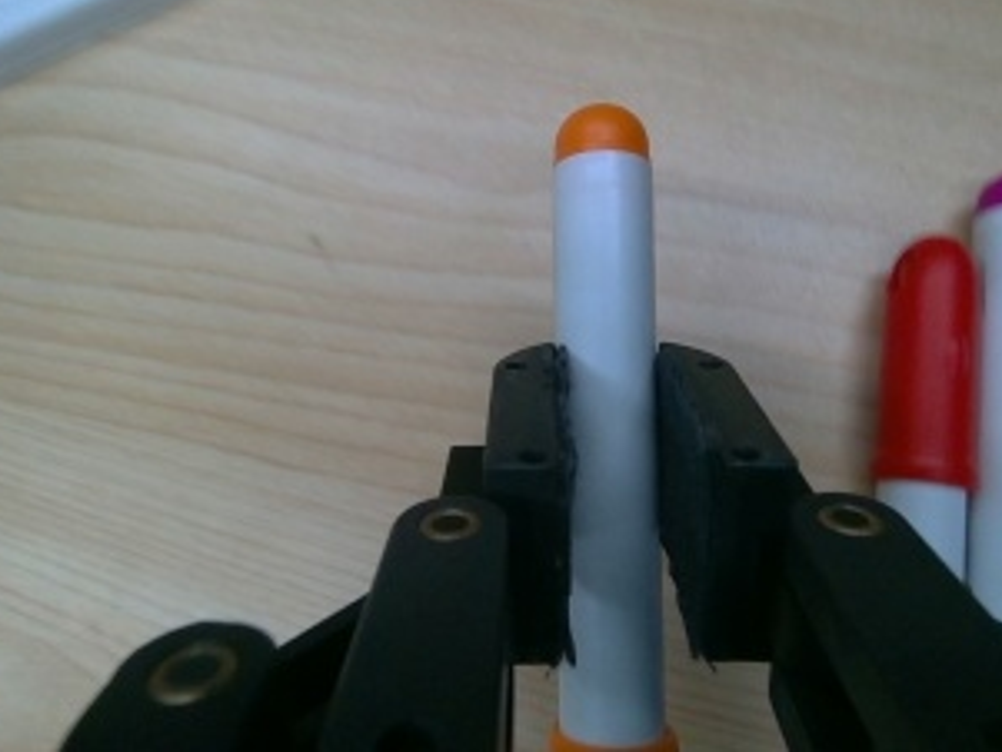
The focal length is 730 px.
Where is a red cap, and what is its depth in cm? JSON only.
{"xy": [930, 387], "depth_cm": 12.7}
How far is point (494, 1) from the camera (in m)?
0.169
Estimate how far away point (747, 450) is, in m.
0.076
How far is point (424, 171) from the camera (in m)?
0.159
